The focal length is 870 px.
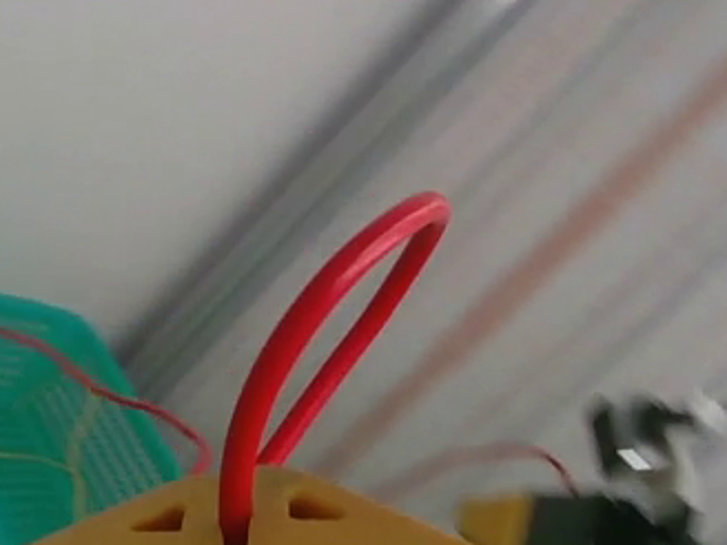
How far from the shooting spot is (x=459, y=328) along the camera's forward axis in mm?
968

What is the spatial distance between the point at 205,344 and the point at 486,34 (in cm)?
51.0

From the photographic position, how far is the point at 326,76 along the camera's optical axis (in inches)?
40.28

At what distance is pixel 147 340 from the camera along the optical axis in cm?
113.3

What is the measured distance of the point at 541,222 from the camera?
0.951 metres

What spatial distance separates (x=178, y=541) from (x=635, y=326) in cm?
86.6

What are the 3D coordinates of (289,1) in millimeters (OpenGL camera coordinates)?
(-78, 288, -896)

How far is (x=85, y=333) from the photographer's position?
2.883ft

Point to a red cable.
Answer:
(333, 317)

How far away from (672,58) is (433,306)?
14.01 inches

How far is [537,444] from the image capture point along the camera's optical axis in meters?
0.915

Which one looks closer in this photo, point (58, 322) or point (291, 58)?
point (58, 322)

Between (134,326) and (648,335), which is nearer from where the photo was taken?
(648,335)

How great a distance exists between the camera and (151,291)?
1.124 meters

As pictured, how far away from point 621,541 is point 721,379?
448 millimetres

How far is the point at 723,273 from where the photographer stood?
872 mm

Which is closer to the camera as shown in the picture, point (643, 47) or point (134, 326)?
point (643, 47)

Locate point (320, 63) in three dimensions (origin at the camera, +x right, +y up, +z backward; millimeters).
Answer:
(-51, 245, -1000)
